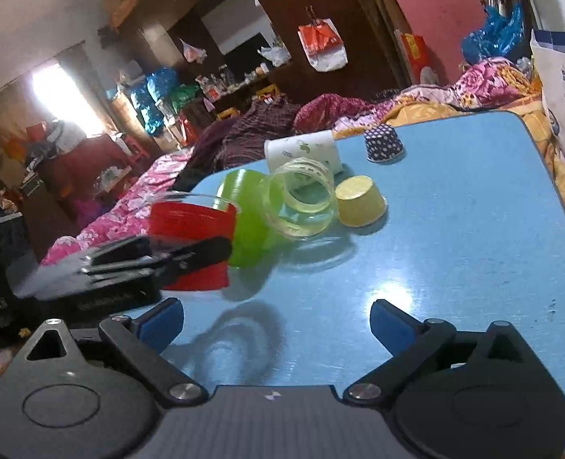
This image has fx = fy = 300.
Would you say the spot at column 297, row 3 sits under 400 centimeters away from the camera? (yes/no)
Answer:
yes
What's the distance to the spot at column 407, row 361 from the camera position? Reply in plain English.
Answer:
Looking through the camera, the spot at column 407, row 361 is about 6.6 centimeters away.
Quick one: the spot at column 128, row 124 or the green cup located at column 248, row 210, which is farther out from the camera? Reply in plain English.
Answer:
Checking the green cup located at column 248, row 210 against the spot at column 128, row 124, the farther from the camera turns out to be the spot at column 128, row 124.
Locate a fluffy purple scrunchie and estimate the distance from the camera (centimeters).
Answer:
I don't see a fluffy purple scrunchie.
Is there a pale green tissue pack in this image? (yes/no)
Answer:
no
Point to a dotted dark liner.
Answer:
column 383, row 144
